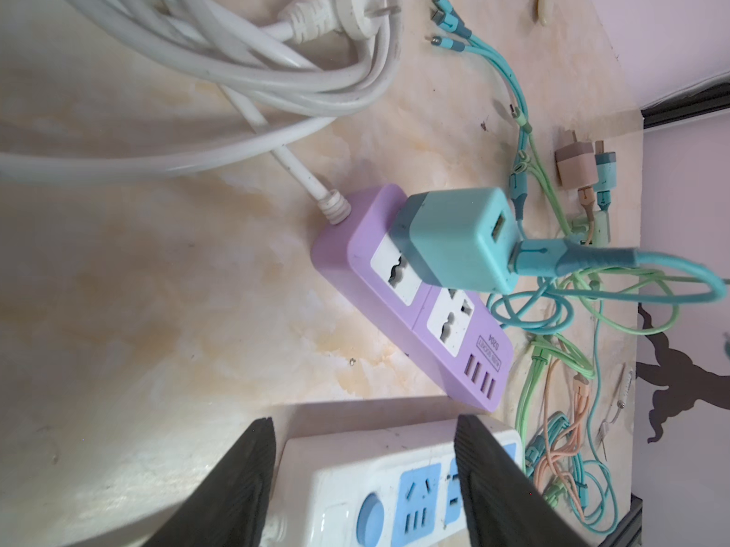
Query: If grasping right here misses the lilac plastic power strip at x=471, y=375, should the retry be further to the right or left in the camera view?
Result: Right
Query: If the image were displayed upside down on a monitor, which of the teal charger at x=455, y=232 or the lilac plastic power strip at x=471, y=375 would a viewer see further up the screen?
Result: The lilac plastic power strip
Query: If a ripple spread out evenly in all directions from the camera, which object would it pass second, the lilac plastic power strip at x=471, y=375 or the teal charger at x=455, y=232?
Result: The lilac plastic power strip
